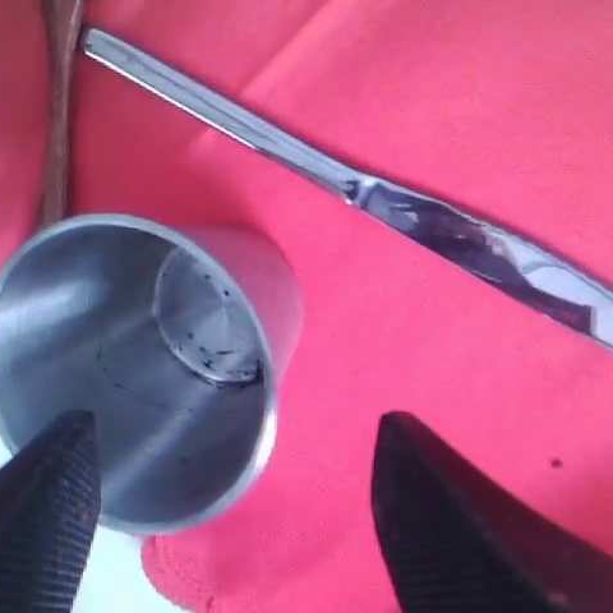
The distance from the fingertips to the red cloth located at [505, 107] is 129 millimeters.
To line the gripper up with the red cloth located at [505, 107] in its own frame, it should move 78 millimeters to the right and 57 millimeters up.
